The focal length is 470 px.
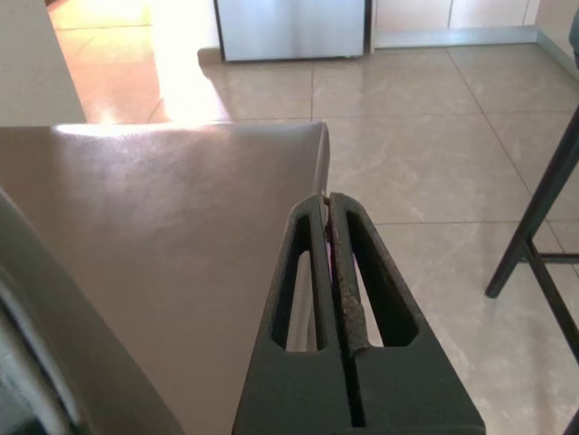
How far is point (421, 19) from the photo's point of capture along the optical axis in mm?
2087

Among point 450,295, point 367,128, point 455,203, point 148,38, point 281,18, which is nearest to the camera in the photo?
point 450,295

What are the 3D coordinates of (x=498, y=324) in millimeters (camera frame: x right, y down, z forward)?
(431, 219, 968)

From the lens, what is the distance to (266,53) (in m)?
2.110

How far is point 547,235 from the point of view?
1.176 metres

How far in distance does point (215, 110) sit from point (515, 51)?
1.334 meters

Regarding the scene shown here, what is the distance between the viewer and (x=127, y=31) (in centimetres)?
262.4

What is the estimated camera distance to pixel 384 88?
6.132ft

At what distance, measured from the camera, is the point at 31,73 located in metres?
0.900

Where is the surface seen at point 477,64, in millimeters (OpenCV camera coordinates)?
(792, -642, 1986)

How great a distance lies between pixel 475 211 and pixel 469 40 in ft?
4.005

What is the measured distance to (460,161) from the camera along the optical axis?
144.4 centimetres

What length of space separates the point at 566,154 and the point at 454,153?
2.466ft

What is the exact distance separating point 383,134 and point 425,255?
586 mm

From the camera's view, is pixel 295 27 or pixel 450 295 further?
pixel 295 27

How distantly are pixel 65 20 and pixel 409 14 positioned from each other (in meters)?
2.048

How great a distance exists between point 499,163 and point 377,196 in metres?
0.411

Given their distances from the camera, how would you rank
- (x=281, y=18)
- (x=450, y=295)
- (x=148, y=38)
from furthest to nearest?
(x=148, y=38) > (x=281, y=18) > (x=450, y=295)

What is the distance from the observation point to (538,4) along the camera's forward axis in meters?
2.021

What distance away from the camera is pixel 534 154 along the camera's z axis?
1.452 m

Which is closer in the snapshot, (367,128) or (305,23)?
(367,128)

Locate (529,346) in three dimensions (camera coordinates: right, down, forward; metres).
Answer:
(0.472, 0.253, 0.922)

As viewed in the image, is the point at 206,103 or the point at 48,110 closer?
the point at 48,110
